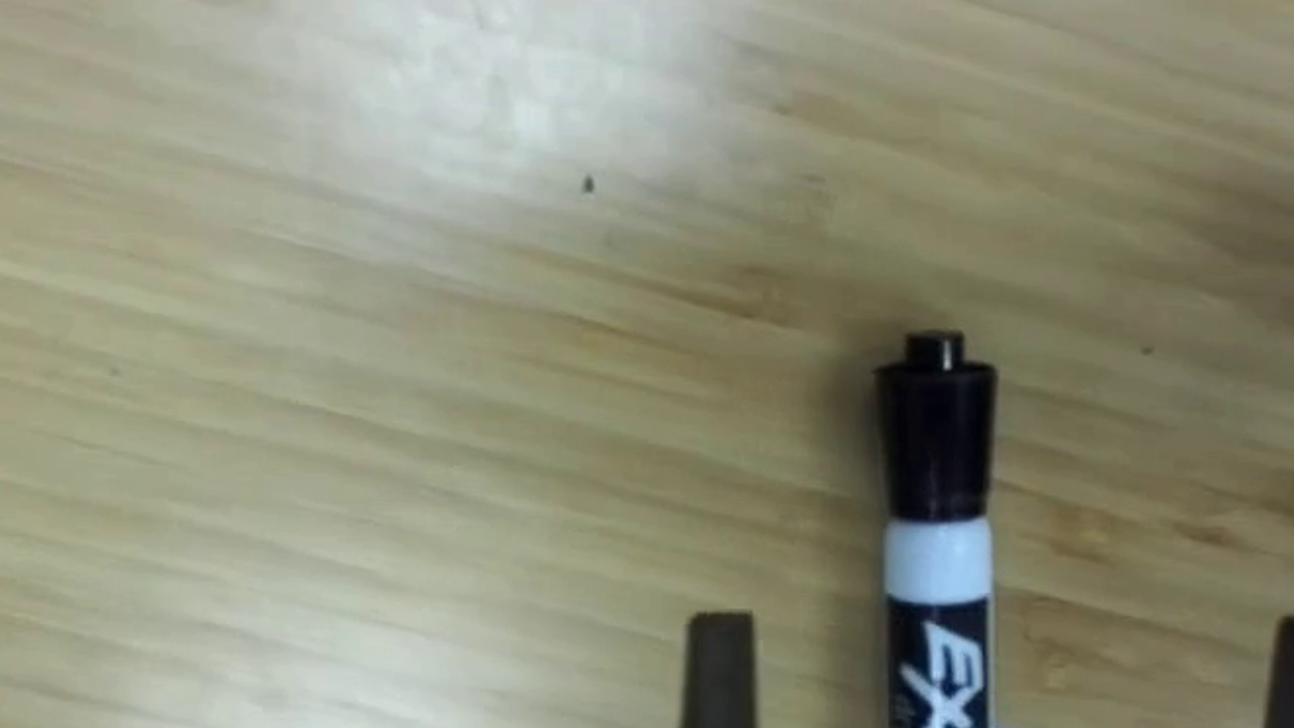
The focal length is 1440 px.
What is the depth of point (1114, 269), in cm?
23.2
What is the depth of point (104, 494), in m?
0.229
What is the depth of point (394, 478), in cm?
23.1
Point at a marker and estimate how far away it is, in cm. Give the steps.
Pixel: (932, 390)
Edge pixels: (887, 659), (991, 659)
Size in the image = 991 - 887 = 104 px
True size ≈ 1.6 cm
Depth = focal length · true size / size in the image = 1440 · 1.6 / 104 = 22.2 cm
